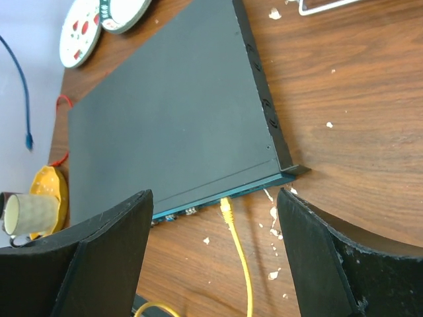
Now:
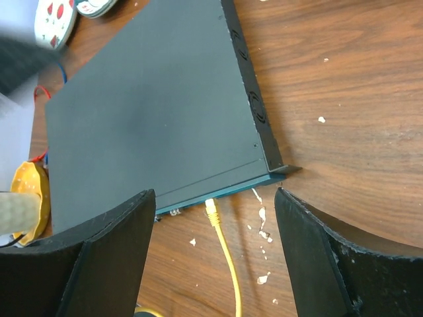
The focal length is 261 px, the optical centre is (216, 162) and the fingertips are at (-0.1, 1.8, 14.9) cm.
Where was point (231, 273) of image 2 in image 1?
[244, 269]
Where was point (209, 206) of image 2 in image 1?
[224, 204]
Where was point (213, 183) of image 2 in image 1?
[227, 183]
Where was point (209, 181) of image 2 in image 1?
[224, 180]
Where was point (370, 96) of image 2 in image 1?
[374, 104]
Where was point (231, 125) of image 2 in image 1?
[246, 129]
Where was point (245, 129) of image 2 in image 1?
[258, 132]
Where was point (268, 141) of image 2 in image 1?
[279, 144]
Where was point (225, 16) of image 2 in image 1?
[241, 32]
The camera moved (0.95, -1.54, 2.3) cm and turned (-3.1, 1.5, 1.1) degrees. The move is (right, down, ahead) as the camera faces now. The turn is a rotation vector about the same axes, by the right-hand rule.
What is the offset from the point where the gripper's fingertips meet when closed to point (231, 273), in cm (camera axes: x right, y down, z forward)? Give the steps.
Match in image 1: (244, 269)
Lens distortion: small
With the camera's turn undone = (244, 269) rotated by (3.1, -1.5, -1.1) degrees = (238, 252)
Disparity in y = 252 − 273 = -21 px
Pixels from centre = 252 − 162 = 90 px
Depth = (focal length × move down − pixels from centre × move ahead) ÷ disparity = (261 × (-1.54) − 90 × 2.3) ÷ (-21) = (-401.94 − 207) ÷ (-21) = -608.94 ÷ (-21) = 29.0 cm
Right of the camera = (x − centre x) × depth ÷ focal length = (231 − 216) × 29.0 ÷ 261 = 1.7 cm
Down from the camera = (y − centre y) × depth ÷ focal length = (273 − 162) × 29.0 ÷ 261 = 12.3 cm
From the fingertips = (right, down, depth) − fingertips = (1.7, 12.3, 29.0) − (-0.1, 1.8, 14.9) = (1.8, 10.5, 14.1) cm
If I closed now, would that point be between the fingertips? no
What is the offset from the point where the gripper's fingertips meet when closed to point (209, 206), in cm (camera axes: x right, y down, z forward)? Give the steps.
Match in image 1: (224, 204)
Lens distortion: small
With the camera's turn undone = (224, 204) rotated by (3.1, -1.5, -1.1) degrees = (218, 190)
Disparity in y = 190 − 206 = -16 px
Pixels from centre = 190 − 162 = 28 px
Depth = (focal length × move down − pixels from centre × move ahead) ÷ disparity = (261 × (-1.54) − 28 × 2.3) ÷ (-16) = (-401.94 − 64.4) ÷ (-16) = -466.34 ÷ (-16) = 29.1 cm
Right of the camera = (x − centre x) × depth ÷ focal length = (209 − 216) × 29.1 ÷ 261 = -0.8 cm
Down from the camera = (y − centre y) × depth ÷ focal length = (206 − 162) × 29.1 ÷ 261 = 4.9 cm
From the fingertips = (right, down, depth) − fingertips = (-0.8, 4.9, 29.1) − (-0.1, 1.8, 14.9) = (-0.7, 3.1, 14.2) cm
If I closed now, would that point be between the fingertips? no
